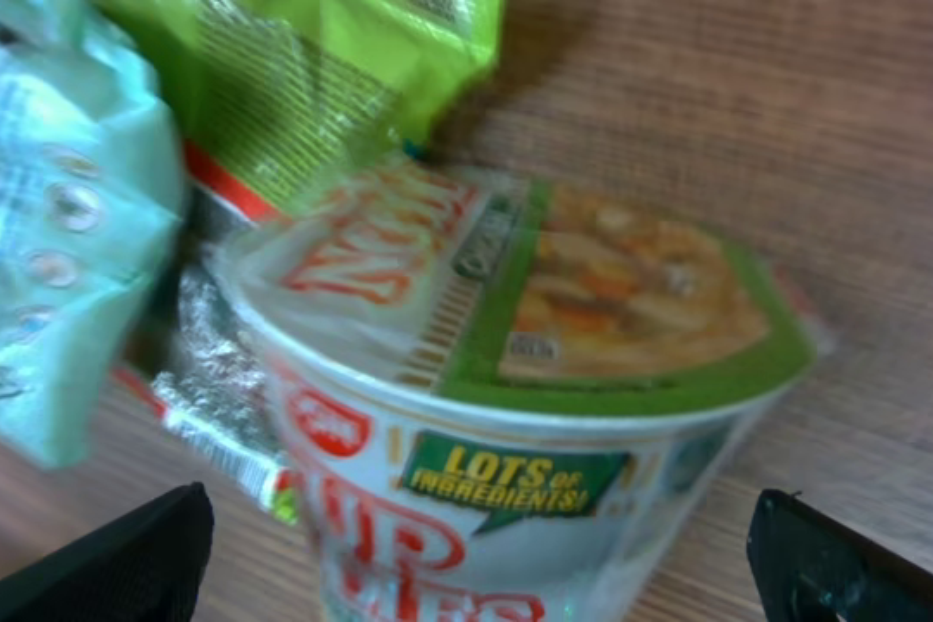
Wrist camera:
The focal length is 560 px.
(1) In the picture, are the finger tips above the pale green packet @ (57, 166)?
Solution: No.
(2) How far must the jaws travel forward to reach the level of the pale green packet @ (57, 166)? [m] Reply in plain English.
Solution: For the fingertips to be even with the pale green packet @ (57, 166), the arm must advance 0.058 m.
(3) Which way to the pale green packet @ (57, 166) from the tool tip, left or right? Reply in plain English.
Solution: To center on the pale green packet @ (57, 166), the arm must translate left.
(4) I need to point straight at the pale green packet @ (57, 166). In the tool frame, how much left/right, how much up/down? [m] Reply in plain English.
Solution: To line the gripper up with the pale green packet @ (57, 166) in its own frame, it should move 0.098 m to the left and 0.048 m up.
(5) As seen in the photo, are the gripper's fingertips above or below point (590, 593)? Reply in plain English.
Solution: In the photo, the gripper's fingertips are above point (590, 593).
